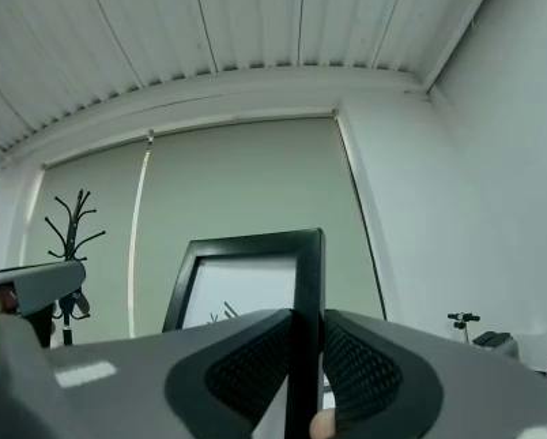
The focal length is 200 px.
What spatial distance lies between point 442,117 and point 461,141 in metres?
0.33

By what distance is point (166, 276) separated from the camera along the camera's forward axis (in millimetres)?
1391

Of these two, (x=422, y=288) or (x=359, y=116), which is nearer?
(x=422, y=288)

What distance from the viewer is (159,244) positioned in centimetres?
147.0

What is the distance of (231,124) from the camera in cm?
179.0

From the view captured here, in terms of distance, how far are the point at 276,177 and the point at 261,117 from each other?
634 millimetres

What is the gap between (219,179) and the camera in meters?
1.61

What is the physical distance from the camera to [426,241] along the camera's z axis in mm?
1105

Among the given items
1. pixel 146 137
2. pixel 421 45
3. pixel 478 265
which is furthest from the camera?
pixel 146 137

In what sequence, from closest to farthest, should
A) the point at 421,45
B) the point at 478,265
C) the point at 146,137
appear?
1. the point at 478,265
2. the point at 421,45
3. the point at 146,137

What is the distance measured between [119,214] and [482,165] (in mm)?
3050

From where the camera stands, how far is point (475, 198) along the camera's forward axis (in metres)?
1.17

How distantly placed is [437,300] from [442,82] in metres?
1.95

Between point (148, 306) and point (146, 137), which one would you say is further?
point (146, 137)

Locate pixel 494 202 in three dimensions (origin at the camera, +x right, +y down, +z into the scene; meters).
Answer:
(1.683, -0.116, 1.029)

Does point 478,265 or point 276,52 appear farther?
point 276,52

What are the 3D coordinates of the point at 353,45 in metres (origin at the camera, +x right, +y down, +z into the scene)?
(0.611, -1.455, 1.295)

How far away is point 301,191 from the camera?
1516 millimetres

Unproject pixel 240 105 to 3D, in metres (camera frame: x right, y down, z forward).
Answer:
(-0.317, -0.992, 1.672)

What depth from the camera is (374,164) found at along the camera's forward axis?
1.31m

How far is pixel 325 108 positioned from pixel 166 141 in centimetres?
151.8

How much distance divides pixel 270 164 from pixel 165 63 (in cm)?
126.1

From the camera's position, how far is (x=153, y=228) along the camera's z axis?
1.52 metres
